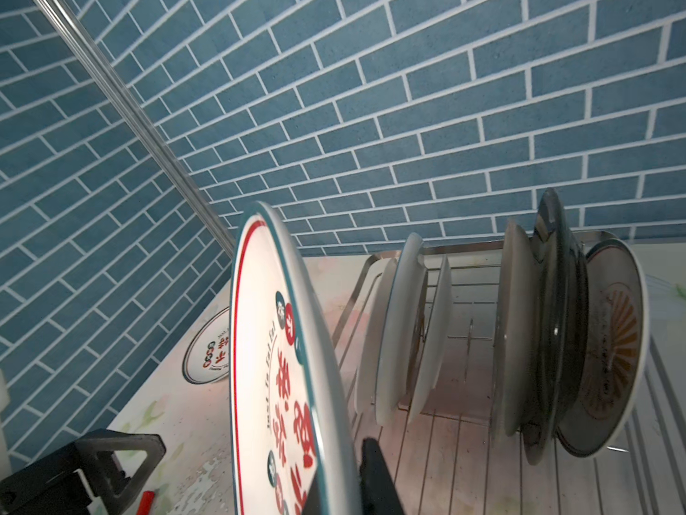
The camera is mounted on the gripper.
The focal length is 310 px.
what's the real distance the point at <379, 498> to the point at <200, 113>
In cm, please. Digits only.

77.1

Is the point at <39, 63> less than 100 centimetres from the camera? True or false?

true

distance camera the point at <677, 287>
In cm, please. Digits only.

38.1

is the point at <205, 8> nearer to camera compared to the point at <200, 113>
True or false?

true

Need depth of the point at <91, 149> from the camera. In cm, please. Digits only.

69.8

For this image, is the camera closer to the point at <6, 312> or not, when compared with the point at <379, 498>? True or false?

false

